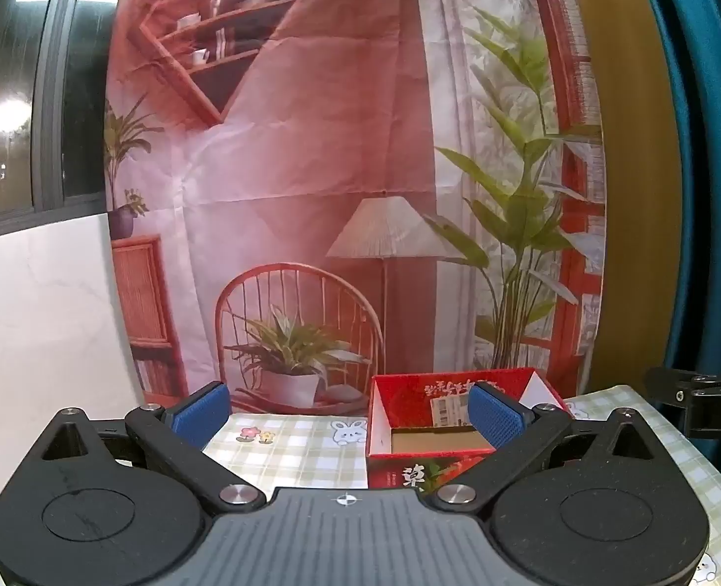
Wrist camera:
1. Please report the distance between the lens and the point at (360, 108). Report lengths in cm. Return JSON.
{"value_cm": 69.2}
2. Can you tell how far the point at (406, 222) is from the camera? Report lengths in cm. Return JSON.
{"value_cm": 72.4}
3. how far between the point at (132, 319) and the point at (360, 108)
Report lengths in cm. Return JSON.
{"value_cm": 86.4}
4. Give me the range from the camera to the point at (251, 117). Report lengths in cm. Return JSON.
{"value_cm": 74.2}
5. Estimate depth: the point at (132, 319). Report lengths in cm. Return JSON.
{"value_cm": 93.4}
